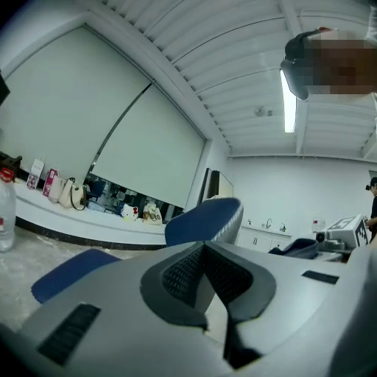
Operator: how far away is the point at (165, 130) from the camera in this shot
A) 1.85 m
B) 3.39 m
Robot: A
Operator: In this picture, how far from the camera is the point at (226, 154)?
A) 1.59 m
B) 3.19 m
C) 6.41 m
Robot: B
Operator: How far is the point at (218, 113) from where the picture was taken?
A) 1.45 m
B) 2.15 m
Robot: B
